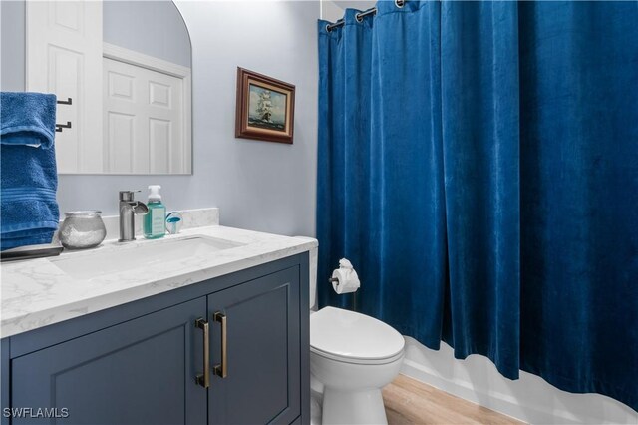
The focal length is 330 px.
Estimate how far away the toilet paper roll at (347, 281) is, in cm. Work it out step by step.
Edges: (330, 281), (360, 281)
True size ≈ 14.3 cm
Size in the image = 360 − 330 = 30 px
Distance from the camera = focal length × true size ÷ size in the image = 330 × 14.3 ÷ 30 = 157.3 cm
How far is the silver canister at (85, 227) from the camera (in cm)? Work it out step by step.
Edges: (58, 231), (106, 231)
True size ≈ 14.4 cm
Size in the image = 106 − 58 = 48 px
Distance from the camera = focal length × true size ÷ size in the image = 330 × 14.4 ÷ 48 = 99.0 cm
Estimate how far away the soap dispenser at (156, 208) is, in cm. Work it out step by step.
Edges: (154, 184), (154, 239)
True size ≈ 19.3 cm
Size in the image = 239 − 184 = 55 px
Distance from the camera = focal length × true size ÷ size in the image = 330 × 19.3 ÷ 55 = 115.8 cm
